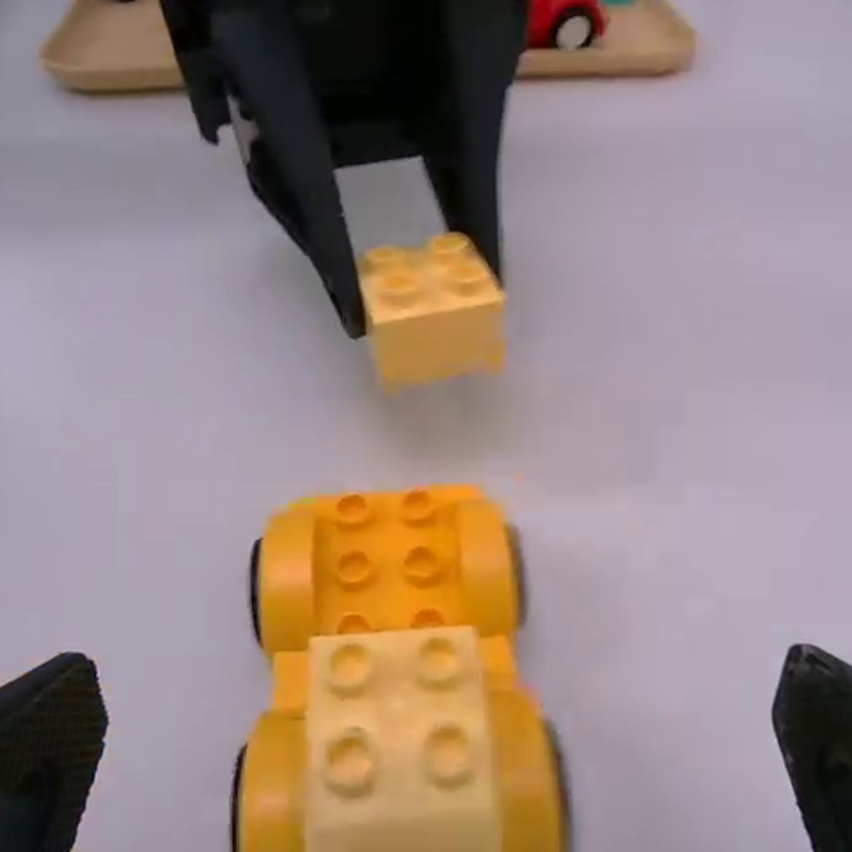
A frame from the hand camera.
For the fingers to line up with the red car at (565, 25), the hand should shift 7 cm to the right.
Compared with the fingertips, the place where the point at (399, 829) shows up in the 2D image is lower.
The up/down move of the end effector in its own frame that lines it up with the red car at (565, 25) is 11 cm up.
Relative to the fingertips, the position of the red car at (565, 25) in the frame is higher.
